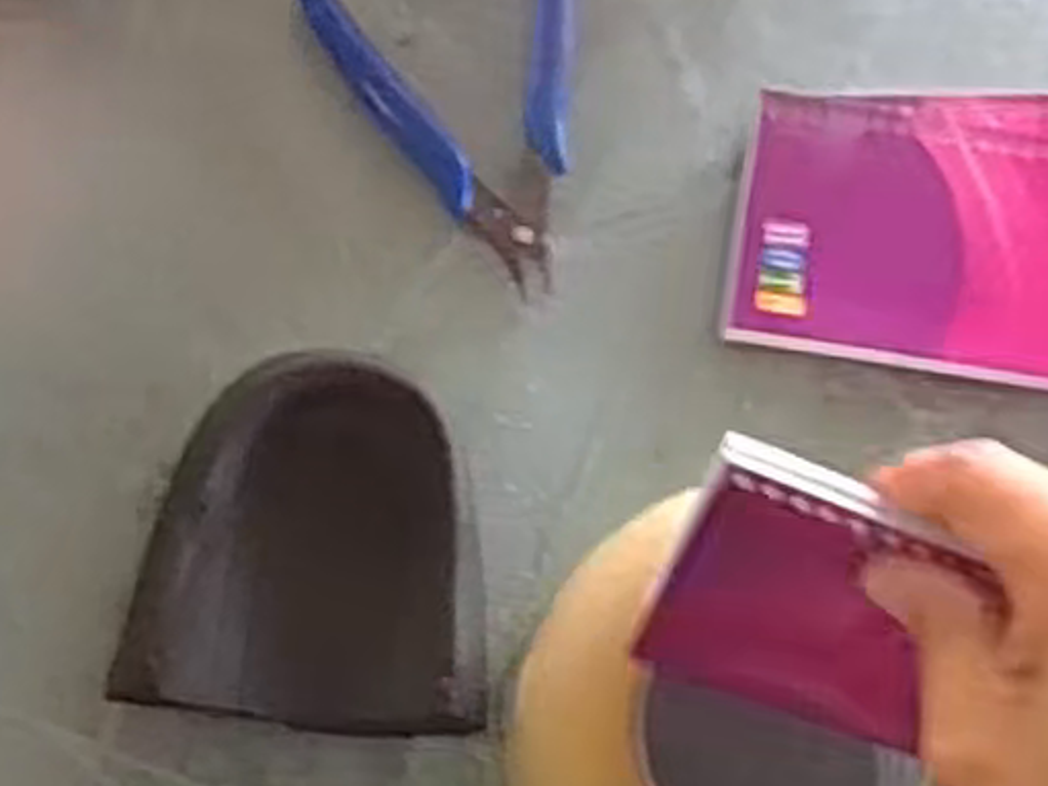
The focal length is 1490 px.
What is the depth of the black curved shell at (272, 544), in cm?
41.2
